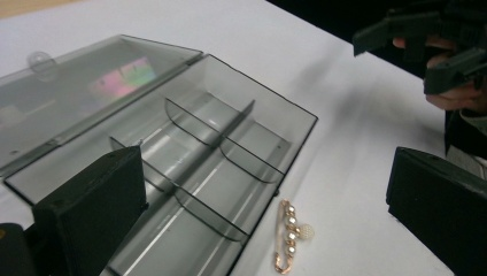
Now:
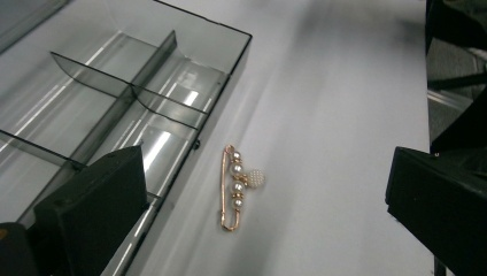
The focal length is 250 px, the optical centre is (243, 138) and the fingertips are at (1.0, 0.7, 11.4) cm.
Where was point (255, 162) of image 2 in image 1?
[306, 218]
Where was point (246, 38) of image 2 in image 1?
[313, 119]
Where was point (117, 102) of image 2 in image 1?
[203, 146]
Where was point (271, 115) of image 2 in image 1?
[319, 181]
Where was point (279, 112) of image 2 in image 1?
[325, 180]
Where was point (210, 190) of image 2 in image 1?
[268, 233]
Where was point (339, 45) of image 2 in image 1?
[370, 135]
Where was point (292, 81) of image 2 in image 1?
[334, 156]
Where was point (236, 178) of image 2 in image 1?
[290, 228]
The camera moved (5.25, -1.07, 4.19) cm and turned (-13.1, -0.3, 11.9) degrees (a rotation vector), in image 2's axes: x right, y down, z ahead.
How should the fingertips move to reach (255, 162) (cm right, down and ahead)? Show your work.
In image 1: (306, 218)
Lens distortion: small
With the camera's turn undone = (306, 218) rotated by (13.1, 0.3, -11.9) degrees = (314, 145)
Parallax in x = 314 − 255 = 59 px
Pixels from centre = 314 − 243 = 71 px
Depth = (focal length × move right − pixels from centre × move ahead) / parallax = (250 × 5.25 − 71 × 4.19) / 59 = (1312.5 − 297.49) / 59 = 1015.01 / 59 = 17.2 cm
Right of the camera = (x − centre x) × depth / focal length = (255 − 243) × 17.2 / 250 = 0.8 cm
Down from the camera = (y − centre y) × depth / focal length = (162 − 138) × 17.2 / 250 = 1.7 cm
From the fingertips = (right, down, depth) − fingertips = (0.8, 1.7, 17.2) − (1.0, 0.7, 11.4) = (-0.2, 1.0, 5.8) cm
Is that point where the fingertips would close? no
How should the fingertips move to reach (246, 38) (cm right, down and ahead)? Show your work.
In image 1: (313, 119)
Lens distortion: small
With the camera's turn undone = (313, 119) rotated by (13.1, 0.3, -11.9) degrees = (306, 44)
Parallax in x = 306 − 246 = 60 px
Pixels from centre = 306 − 243 = 63 px
Depth = (focal length × move right − pixels from centre × move ahead) / parallax = (250 × 5.25 − 63 × 4.19) / 60 = (1312.5 − 263.97) / 60 = 1048.53 / 60 = 17.5 cm
Right of the camera = (x − centre x) × depth / focal length = (246 − 243) × 17.5 / 250 = 0.2 cm
Down from the camera = (y − centre y) × depth / focal length = (38 − 138) × 17.5 / 250 = -7.0 cm
From the fingertips = (right, down, depth) − fingertips = (0.2, -7.0, 17.5) − (1.0, 0.7, 11.4) = (-0.8, -7.7, 6.1) cm
Is that point where the fingertips would close? no
